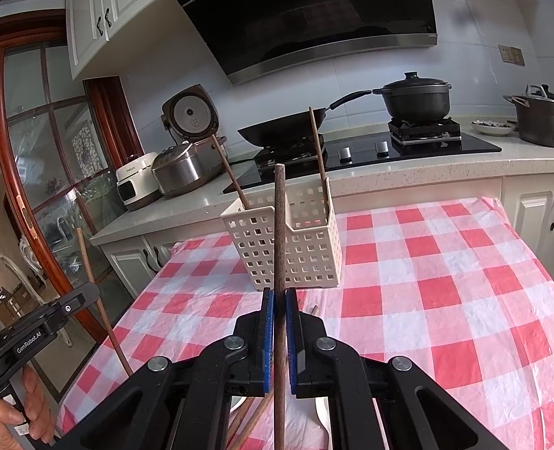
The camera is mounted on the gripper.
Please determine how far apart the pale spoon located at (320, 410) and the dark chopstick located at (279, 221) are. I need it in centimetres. 19.9 cm
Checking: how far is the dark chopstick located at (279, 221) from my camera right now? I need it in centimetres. 12.9 cm
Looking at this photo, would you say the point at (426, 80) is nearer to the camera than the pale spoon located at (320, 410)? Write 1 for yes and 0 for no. 0
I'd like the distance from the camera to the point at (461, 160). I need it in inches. 16.3 in
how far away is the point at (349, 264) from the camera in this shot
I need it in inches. 15.3 in
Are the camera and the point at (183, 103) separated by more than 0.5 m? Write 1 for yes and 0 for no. 1
